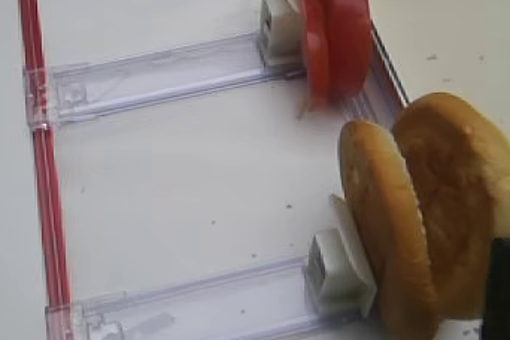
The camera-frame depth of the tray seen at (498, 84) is 15.3 inches.
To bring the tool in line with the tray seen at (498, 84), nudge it right.
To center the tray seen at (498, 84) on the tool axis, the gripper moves 6.3 inches to the right and 2.0 inches down.
